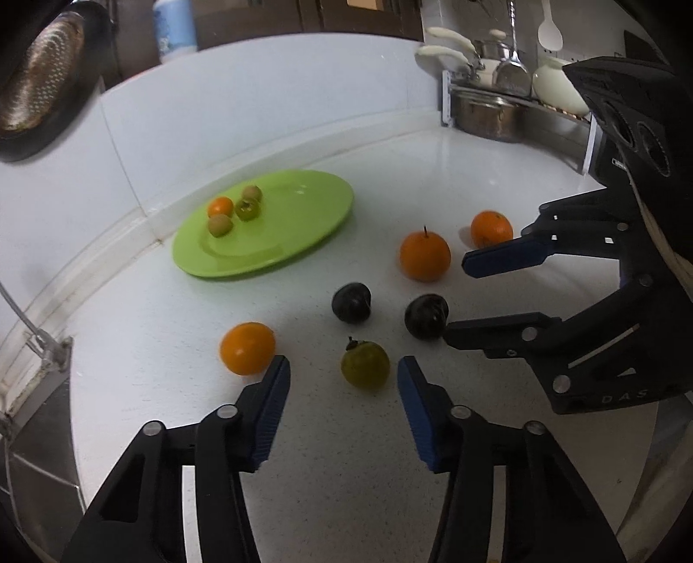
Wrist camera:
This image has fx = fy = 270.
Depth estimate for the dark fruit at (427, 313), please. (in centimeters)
The camera is 15.3 cm from the dark fruit at (427, 313).
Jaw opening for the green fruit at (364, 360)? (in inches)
I'd estimate 1.1 in.
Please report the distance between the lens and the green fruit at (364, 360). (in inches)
5.4 in from the camera.
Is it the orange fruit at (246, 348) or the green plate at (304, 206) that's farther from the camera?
The green plate, I'd say.
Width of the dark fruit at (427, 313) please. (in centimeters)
That'd be about 2.7 cm.
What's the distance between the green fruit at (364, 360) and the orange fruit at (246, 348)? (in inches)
I'd say 2.7 in.
